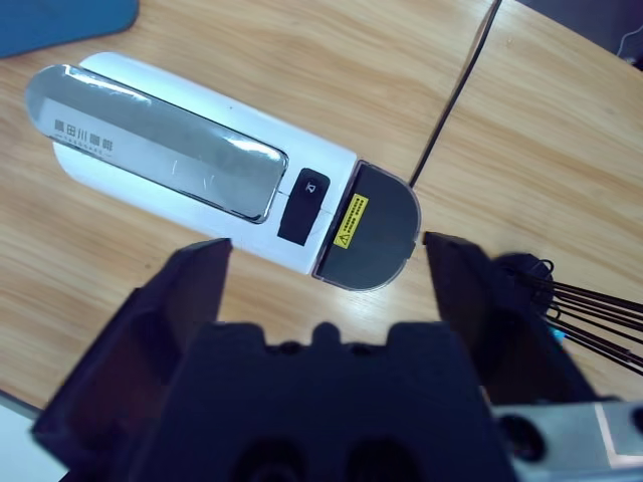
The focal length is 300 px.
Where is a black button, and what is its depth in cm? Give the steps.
Pixel: (306, 196)
Endpoints: (289, 240), (317, 171)
Size in the image = √((317 − 289)² + (240 − 171)²) = 74 px
Actual size ≈ 4.8 cm
Distance = focal length × actual size ÷ size in the image = 300 × 4.8 ÷ 74 = 19.5 cm
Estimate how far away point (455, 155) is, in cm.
40.3
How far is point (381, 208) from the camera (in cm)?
24.4
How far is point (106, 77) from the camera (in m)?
0.185
